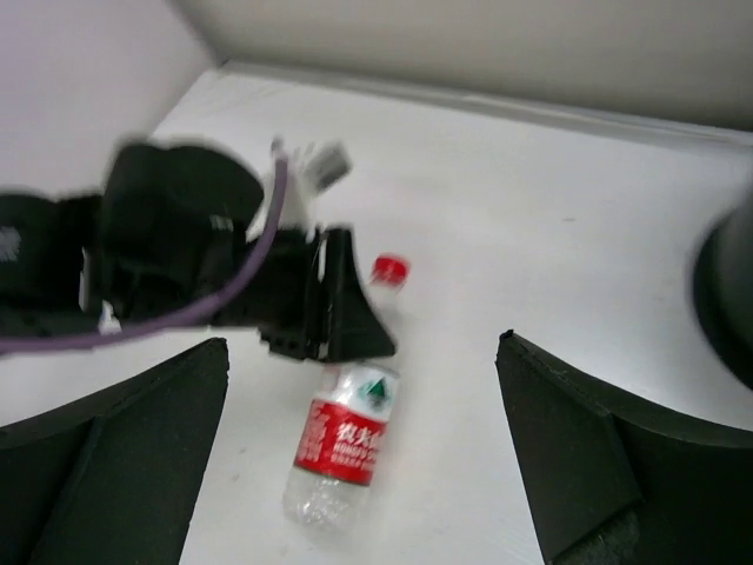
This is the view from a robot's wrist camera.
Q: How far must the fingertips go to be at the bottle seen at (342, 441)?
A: 21.4 cm
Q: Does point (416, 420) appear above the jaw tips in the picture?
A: no
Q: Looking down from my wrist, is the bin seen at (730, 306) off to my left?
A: no
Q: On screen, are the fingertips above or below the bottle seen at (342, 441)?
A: above
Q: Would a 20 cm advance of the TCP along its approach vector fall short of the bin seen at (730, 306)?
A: no
